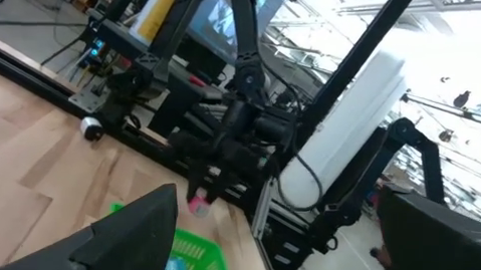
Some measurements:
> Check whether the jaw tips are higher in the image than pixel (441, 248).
Yes.
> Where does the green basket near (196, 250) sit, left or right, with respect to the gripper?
Left.
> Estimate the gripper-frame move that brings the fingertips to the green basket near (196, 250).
Left 7.8 cm, down 21.8 cm, forward 24.3 cm.
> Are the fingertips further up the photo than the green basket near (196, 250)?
Yes.
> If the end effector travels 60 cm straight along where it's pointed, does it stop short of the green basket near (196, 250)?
No.
